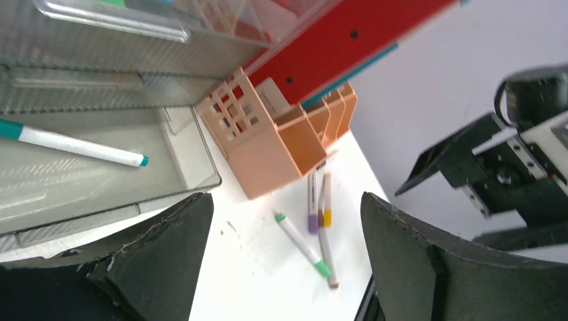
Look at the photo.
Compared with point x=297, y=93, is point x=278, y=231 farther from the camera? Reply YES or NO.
YES.

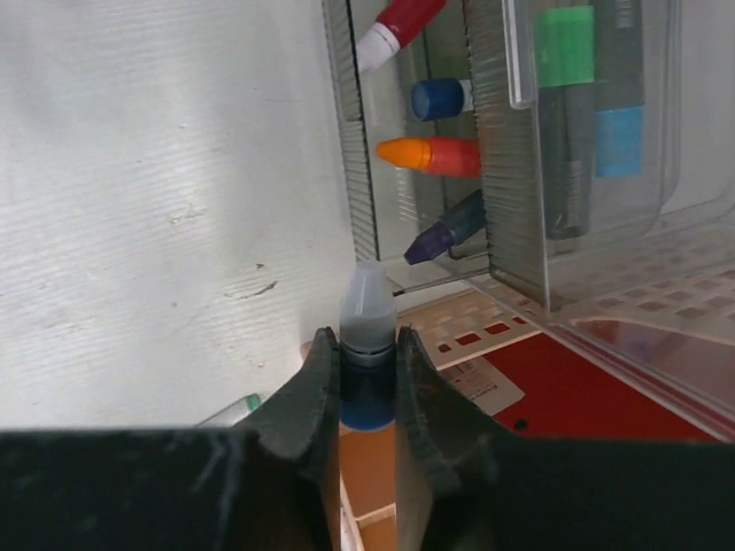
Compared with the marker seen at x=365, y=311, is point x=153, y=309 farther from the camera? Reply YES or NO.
YES.

